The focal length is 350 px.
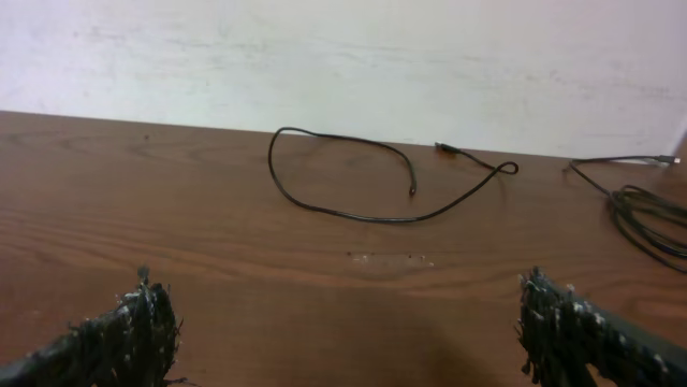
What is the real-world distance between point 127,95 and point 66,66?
0.332ft

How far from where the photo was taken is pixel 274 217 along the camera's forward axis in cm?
40.7

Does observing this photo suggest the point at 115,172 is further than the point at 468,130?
No

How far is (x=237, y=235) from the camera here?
0.38 m

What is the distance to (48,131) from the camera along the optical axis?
1.854ft

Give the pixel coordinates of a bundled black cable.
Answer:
[643, 219]

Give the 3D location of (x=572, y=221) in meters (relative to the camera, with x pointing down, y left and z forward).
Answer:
(0.037, -0.291, 0.433)

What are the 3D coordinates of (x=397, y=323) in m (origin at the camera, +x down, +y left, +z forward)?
(0.110, -0.048, 0.292)

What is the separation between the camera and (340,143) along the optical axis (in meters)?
0.59

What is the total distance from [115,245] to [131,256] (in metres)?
0.03

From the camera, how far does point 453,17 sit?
0.51 m

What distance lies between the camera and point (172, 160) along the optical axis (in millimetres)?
509

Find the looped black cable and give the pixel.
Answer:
(376,219)

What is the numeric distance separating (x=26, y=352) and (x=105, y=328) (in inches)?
10.50

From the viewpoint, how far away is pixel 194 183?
0.46 m

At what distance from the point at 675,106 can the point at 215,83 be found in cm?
75.1

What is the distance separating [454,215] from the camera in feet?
1.42

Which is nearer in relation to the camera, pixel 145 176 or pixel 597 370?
pixel 597 370

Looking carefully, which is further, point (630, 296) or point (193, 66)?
point (193, 66)
